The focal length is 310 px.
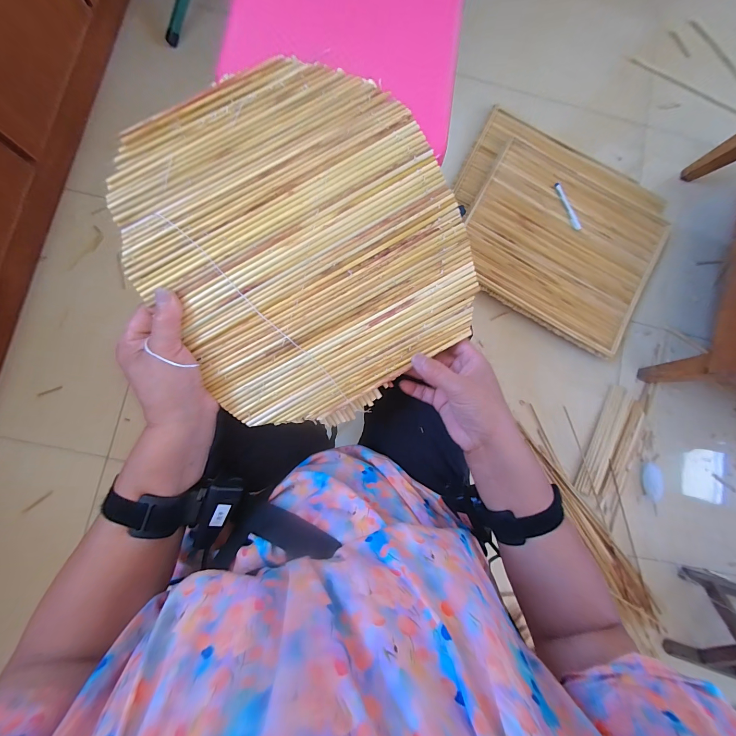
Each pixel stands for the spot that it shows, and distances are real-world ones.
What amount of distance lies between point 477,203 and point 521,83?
609mm

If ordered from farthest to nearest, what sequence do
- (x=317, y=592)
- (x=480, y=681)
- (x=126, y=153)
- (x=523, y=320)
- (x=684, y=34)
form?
(x=684, y=34) → (x=523, y=320) → (x=126, y=153) → (x=317, y=592) → (x=480, y=681)

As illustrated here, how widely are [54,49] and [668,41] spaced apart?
5.000 feet

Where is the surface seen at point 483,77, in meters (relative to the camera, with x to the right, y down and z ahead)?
(0.376, -0.942, 1.014)

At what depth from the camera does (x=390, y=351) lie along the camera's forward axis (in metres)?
0.308

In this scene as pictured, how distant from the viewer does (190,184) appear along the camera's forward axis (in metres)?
0.258

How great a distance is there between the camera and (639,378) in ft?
2.590

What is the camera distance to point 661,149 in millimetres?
901

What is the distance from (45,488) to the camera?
2.066 ft

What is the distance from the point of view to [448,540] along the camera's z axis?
0.906 feet

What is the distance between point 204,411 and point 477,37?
1.348 metres

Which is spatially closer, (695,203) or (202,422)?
(202,422)

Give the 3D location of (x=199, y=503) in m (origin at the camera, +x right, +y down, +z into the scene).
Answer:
(-0.156, 0.126, 0.289)

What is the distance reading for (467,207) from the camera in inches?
30.07

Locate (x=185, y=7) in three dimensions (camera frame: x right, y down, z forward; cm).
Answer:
(-43.4, -85.8, 74.4)

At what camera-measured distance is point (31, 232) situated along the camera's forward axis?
25.05 inches

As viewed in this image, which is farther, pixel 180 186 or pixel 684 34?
pixel 684 34

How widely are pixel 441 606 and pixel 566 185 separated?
3.201ft

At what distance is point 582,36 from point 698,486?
129.5cm

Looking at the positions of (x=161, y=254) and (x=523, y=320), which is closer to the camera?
(x=161, y=254)

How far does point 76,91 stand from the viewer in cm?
67.2

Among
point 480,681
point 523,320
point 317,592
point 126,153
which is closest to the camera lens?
point 480,681

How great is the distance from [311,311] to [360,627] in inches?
9.49
